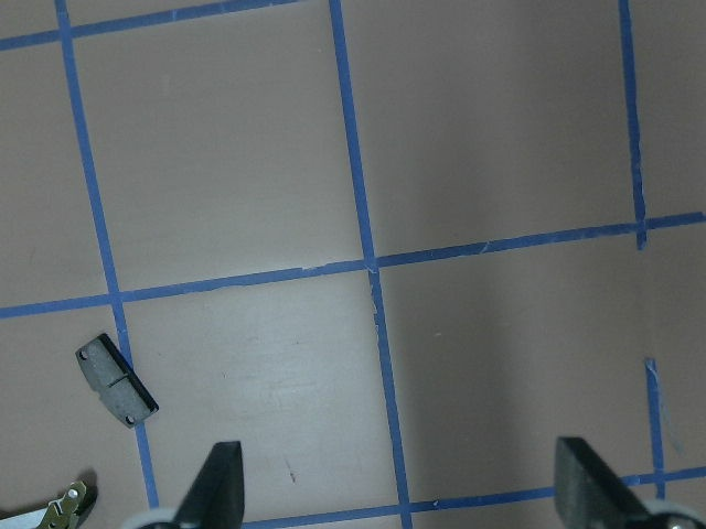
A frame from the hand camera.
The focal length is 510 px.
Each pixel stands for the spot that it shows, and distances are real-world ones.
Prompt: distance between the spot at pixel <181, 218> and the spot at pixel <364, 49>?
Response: I get 22.3 centimetres.

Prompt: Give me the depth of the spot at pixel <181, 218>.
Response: The camera is 46.7 centimetres from the spot at pixel <181, 218>.

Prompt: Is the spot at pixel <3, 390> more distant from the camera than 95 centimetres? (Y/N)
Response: N

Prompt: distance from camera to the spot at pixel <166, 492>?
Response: Approximately 49.7 centimetres.

